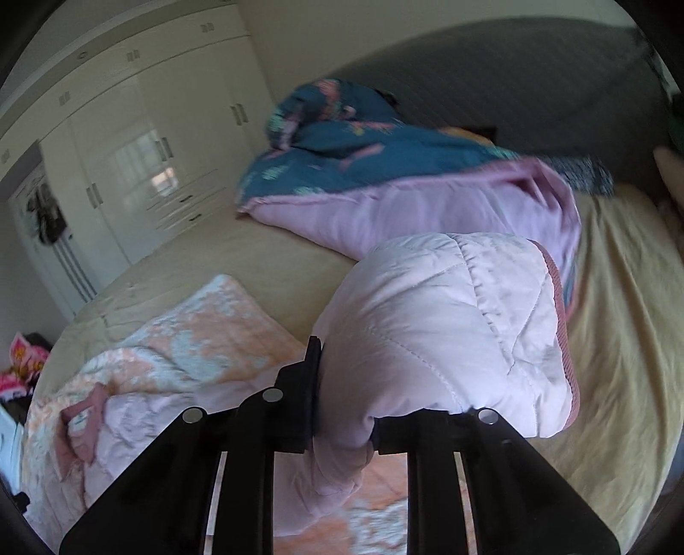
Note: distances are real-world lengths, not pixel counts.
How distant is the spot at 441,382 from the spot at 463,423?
0.016 m.
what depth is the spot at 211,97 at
1.813 m.
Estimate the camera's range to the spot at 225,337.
0.396 m.
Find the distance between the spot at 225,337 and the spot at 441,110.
1.098 m.
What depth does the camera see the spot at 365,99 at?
0.927 m.
